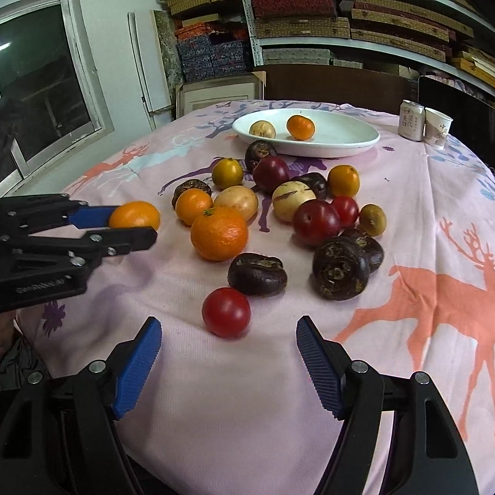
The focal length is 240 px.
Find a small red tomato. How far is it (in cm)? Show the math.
Position in the image: (226, 311)
Opposite edges: (226, 287), (226, 339)
Span in the image = 339 - 287 = 52 px
Physical span: about 3.1 cm
Distance from the camera = focal length * physical span / span in the image = 240 * 3.1 / 52 = 14.3 cm
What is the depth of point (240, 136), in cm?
32.7
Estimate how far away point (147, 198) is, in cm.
29.1
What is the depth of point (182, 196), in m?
0.222
